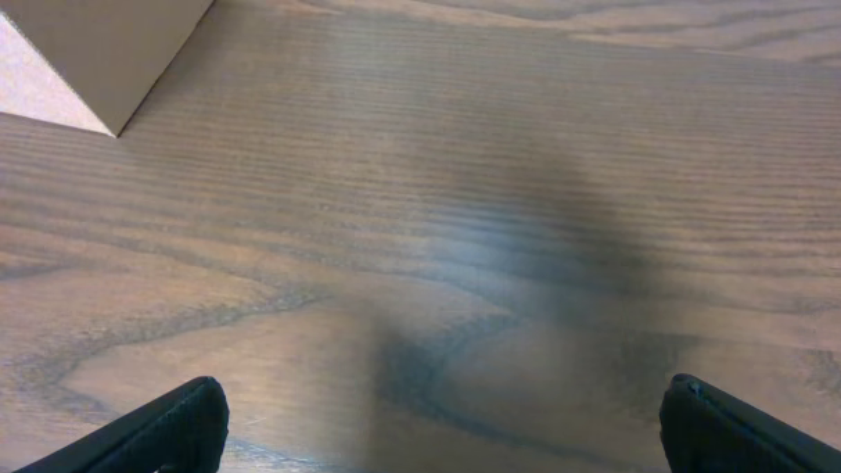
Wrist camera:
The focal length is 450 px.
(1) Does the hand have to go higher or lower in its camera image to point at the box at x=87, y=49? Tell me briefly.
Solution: Up, in the image.
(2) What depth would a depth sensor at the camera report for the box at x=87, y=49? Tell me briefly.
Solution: Approximately 7.8 inches.
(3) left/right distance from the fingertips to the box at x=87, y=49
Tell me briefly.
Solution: Around 6.2 inches to the left.
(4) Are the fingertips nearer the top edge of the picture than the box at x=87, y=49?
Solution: No.
